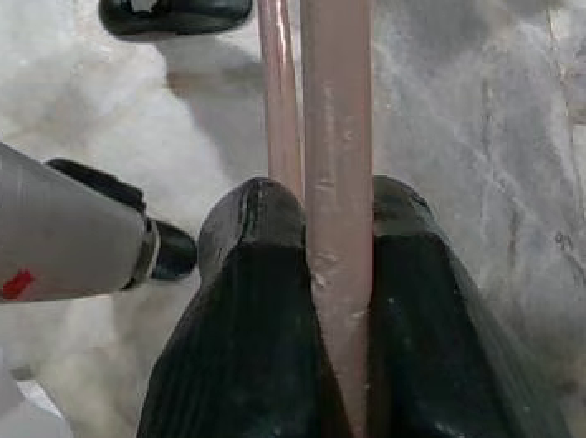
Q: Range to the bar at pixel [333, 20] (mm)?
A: Around 64mm.
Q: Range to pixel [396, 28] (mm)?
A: Around 811mm.
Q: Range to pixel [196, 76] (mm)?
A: Around 788mm.
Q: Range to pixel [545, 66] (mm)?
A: Around 825mm.
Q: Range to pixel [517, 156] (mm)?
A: Around 816mm.
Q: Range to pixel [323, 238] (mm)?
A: Around 67mm.
